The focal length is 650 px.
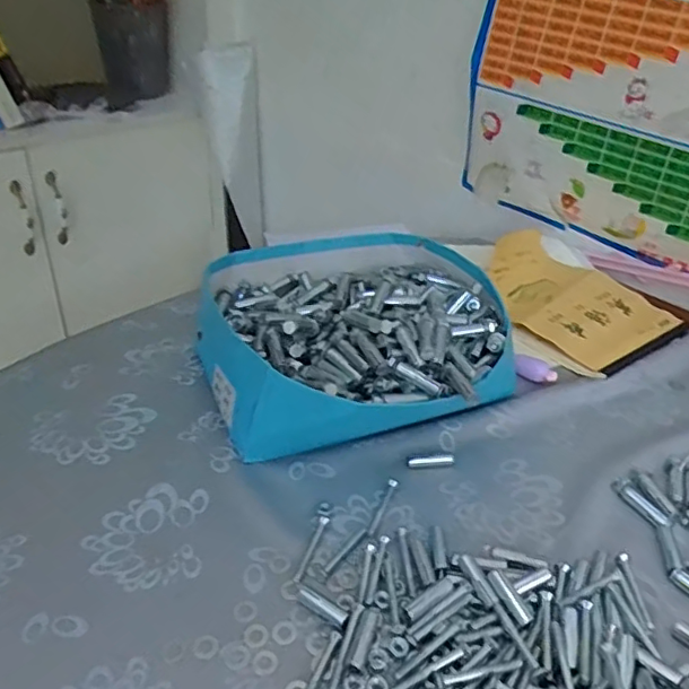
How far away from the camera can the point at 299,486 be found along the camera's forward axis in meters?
0.54

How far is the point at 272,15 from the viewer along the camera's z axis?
50.76 inches

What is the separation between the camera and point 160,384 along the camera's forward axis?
64.1 cm

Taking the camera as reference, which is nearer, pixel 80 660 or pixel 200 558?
pixel 80 660

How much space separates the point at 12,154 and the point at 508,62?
85.5 cm

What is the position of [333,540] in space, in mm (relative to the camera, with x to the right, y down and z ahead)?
(-8, 149, 496)

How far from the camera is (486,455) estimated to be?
1.914 feet

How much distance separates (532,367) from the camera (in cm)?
67.1

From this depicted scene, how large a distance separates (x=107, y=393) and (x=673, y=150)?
0.68 metres

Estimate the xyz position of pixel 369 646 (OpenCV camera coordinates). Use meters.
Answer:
(0.016, 0.193, 0.418)

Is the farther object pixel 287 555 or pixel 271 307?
pixel 271 307

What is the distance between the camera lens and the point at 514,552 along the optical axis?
1.603 feet

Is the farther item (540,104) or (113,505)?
(540,104)

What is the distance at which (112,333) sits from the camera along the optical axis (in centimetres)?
70.2

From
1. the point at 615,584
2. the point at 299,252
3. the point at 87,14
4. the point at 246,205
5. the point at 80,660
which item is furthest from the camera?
the point at 246,205

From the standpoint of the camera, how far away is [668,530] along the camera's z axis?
517 millimetres

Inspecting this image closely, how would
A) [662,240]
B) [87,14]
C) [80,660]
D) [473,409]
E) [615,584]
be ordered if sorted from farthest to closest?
[87,14] → [662,240] → [473,409] → [615,584] → [80,660]

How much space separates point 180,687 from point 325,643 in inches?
3.65

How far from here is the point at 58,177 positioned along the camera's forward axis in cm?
118.6

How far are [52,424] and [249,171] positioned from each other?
0.98m

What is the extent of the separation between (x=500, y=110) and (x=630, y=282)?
0.971 feet

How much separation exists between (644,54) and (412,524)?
1.980 feet

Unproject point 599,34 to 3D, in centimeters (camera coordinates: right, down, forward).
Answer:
(30.4, -37.0, 78.0)
